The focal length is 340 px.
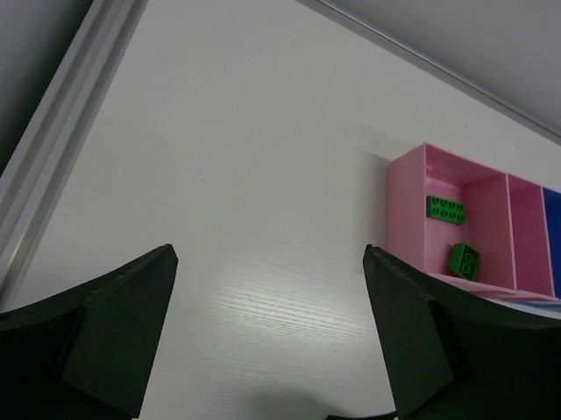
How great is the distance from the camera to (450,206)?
1.626ft

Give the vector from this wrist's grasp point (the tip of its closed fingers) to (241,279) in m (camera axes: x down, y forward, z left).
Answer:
(0.055, 0.216, 0.038)

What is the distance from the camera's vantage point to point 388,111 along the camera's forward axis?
515 mm

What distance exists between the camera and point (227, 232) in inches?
14.64

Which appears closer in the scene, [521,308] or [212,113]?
[212,113]

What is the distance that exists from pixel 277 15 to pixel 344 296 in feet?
1.281

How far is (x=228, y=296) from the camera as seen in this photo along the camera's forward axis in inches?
13.99

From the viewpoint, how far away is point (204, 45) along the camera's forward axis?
0.420 m

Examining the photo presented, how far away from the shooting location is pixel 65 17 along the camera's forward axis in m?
0.409

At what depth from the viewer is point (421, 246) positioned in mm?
388

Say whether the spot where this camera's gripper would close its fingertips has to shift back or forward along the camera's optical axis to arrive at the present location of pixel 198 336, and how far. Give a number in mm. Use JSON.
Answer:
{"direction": "forward", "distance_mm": 186}

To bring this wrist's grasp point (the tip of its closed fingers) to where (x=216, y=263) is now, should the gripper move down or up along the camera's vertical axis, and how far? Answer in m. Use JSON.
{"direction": "down", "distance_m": 0.037}

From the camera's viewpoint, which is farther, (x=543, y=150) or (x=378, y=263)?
(x=543, y=150)

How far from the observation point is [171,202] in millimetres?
357

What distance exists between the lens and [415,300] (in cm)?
9.3

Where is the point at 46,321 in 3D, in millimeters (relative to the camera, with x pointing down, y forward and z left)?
(23, 70, 49)

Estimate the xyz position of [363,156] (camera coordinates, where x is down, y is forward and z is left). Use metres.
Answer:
(-0.075, 0.474, -0.110)

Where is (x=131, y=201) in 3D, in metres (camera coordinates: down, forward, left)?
(-0.009, 0.342, 0.152)

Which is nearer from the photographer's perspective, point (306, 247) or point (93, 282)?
point (93, 282)

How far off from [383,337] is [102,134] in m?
0.338

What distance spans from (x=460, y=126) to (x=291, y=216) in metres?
0.364

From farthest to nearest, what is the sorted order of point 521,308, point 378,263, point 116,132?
point 521,308 → point 116,132 → point 378,263

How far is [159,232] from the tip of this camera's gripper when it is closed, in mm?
229

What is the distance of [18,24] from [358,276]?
1.512ft

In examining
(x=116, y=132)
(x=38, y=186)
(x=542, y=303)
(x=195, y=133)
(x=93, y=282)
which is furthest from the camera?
(x=542, y=303)

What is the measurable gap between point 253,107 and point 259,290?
222 millimetres

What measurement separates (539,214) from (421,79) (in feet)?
0.901
